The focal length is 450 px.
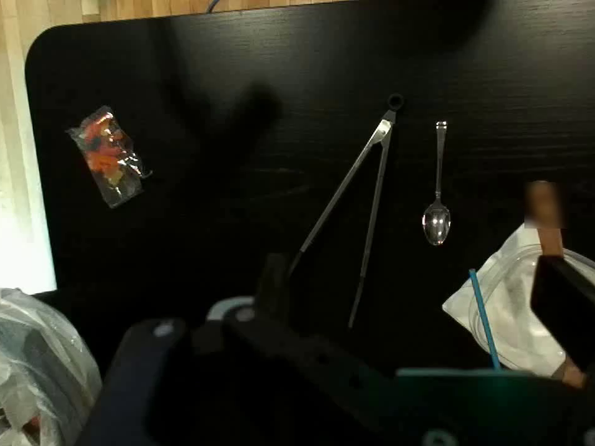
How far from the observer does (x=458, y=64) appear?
563 millimetres

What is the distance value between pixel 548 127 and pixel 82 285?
2.510 ft

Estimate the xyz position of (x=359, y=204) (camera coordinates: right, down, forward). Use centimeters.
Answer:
(8.8, -2.6, 63.8)

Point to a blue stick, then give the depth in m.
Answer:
(483, 319), 0.527 m

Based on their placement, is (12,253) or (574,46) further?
(12,253)

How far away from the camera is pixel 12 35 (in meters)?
1.686

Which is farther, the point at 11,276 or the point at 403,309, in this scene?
the point at 11,276

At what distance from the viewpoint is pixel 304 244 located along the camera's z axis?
0.670 metres

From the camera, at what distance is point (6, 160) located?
179.5cm

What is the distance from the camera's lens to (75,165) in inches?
30.04

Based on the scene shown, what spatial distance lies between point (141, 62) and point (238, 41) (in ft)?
0.525

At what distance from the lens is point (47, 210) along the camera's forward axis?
2.617ft

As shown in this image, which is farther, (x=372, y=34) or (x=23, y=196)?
(x=23, y=196)

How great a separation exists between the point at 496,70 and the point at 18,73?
5.713ft

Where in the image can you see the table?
(320,67)

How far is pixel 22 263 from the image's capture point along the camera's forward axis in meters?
1.868

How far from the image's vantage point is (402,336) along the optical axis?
0.659m

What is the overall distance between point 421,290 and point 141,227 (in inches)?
17.73

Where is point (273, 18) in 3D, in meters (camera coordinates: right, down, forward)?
(-0.032, -0.278, 0.622)

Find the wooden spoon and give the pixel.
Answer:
(551, 243)
